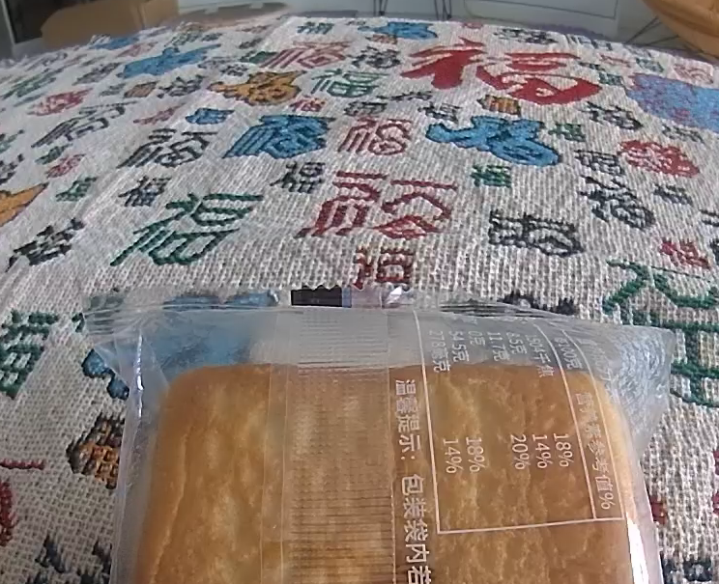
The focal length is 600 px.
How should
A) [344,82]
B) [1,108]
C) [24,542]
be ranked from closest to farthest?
[24,542] < [344,82] < [1,108]

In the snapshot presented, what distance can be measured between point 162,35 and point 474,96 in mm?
315

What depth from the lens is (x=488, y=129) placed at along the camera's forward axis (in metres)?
0.273

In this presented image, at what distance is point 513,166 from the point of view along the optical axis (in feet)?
0.785

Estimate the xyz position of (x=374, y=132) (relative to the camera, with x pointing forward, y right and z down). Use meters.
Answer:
(0.270, 0.006, -0.074)

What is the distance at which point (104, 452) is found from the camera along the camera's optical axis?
0.457 feet

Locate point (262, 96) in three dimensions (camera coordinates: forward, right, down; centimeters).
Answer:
(32.3, -5.5, -11.2)

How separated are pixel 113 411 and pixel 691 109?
1.130 ft

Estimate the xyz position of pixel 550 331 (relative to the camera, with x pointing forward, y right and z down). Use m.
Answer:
(0.103, 0.034, 0.006)

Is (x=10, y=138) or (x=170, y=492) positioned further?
(x=10, y=138)

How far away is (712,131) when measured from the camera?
11.44 inches

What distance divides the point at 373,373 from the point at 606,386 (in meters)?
0.039

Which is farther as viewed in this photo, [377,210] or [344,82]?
[344,82]

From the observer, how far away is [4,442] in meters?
0.144

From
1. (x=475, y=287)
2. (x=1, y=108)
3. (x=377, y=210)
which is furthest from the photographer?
(x=1, y=108)

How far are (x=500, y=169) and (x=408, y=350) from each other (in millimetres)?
162

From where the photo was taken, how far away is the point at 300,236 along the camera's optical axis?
19.5 cm

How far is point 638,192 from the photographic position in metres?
0.227

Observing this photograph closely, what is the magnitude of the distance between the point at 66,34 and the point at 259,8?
92.6cm

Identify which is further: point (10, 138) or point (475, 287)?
point (10, 138)

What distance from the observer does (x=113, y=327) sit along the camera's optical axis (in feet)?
0.571

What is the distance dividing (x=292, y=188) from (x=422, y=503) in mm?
175

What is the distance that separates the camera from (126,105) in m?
0.341
